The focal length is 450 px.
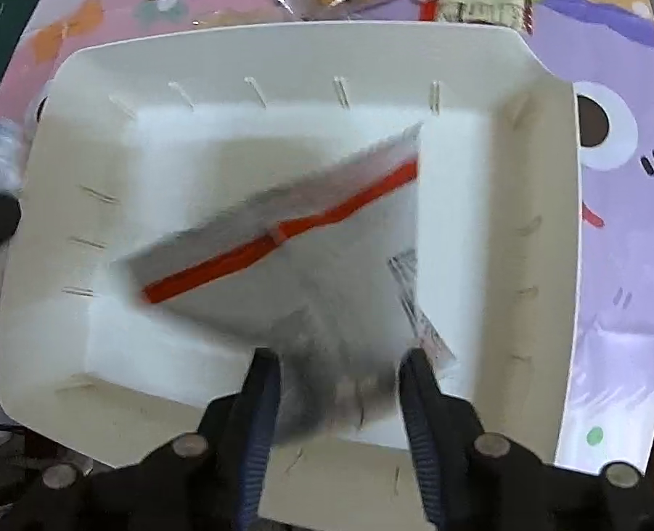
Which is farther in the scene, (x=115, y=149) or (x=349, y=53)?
(x=115, y=149)

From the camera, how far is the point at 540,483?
2.44 inches

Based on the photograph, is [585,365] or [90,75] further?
[90,75]

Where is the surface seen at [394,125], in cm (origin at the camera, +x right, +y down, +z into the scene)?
(4.4, -9.1, 27.5)

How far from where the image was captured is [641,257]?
0.764ft

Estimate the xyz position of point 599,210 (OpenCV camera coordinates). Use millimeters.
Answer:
(174, -33, 243)

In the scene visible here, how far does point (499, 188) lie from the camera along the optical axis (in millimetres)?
256

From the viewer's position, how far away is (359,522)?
0.576ft

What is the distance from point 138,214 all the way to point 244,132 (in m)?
0.100

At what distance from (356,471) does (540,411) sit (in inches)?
4.33

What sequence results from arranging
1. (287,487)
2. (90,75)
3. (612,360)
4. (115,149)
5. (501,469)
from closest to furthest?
(501,469)
(287,487)
(612,360)
(90,75)
(115,149)

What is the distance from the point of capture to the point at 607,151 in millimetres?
246

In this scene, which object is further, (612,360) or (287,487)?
(612,360)

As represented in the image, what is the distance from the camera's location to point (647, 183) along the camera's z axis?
0.237 meters

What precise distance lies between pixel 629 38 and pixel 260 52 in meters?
0.278

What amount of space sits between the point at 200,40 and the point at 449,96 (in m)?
0.155

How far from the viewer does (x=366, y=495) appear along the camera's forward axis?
0.205 m

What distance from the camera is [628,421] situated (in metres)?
0.221

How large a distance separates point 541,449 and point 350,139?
0.704 ft

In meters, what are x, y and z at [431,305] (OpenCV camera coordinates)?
(0.061, 0.024, 0.256)

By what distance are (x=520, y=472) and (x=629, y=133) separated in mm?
279

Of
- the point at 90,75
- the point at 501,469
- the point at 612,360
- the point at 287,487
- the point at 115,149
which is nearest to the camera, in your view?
the point at 501,469

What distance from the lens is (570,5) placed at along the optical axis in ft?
0.863
